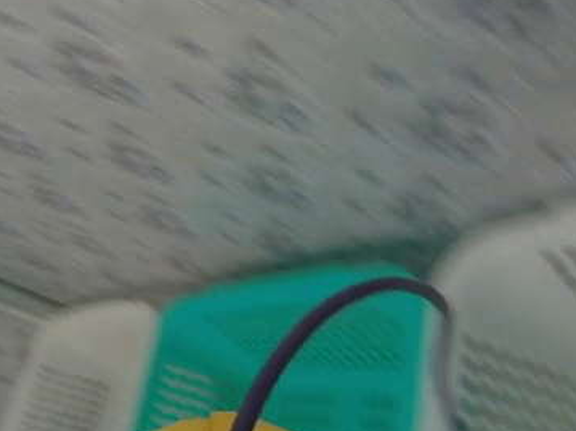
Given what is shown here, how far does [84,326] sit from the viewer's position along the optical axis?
0.638 m

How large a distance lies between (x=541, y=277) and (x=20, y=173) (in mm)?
336

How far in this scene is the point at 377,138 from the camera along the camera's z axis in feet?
1.040

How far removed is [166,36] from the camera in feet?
0.886

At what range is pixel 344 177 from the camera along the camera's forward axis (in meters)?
0.355

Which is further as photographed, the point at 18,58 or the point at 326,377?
the point at 326,377

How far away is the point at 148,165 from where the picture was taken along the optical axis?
382mm

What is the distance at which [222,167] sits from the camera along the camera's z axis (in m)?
0.368

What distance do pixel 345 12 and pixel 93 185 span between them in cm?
24.4

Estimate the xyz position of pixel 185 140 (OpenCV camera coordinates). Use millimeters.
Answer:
(-58, -42, 347)

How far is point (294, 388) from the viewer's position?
517 mm

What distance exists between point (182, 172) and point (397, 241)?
0.145 metres

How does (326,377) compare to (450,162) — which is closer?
(450,162)

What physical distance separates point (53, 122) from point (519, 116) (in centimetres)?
24.6

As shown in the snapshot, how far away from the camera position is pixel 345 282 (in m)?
0.388

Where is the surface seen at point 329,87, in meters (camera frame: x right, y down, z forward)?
(0.018, -0.058, 0.286)
